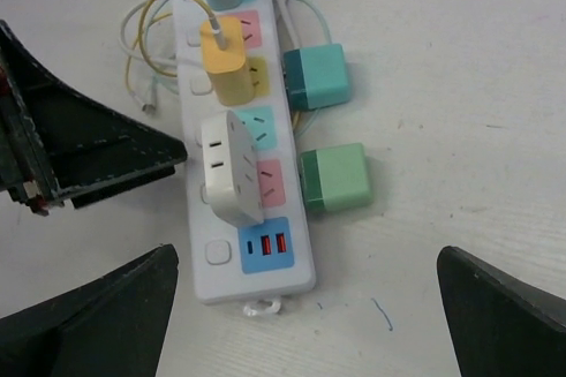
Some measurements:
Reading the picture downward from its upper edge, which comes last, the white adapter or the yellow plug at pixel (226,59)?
the white adapter

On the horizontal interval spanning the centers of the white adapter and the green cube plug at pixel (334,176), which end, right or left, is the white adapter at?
left

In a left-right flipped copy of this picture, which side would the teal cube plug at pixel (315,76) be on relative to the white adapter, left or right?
left

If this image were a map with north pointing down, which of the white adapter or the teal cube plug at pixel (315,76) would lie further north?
the white adapter

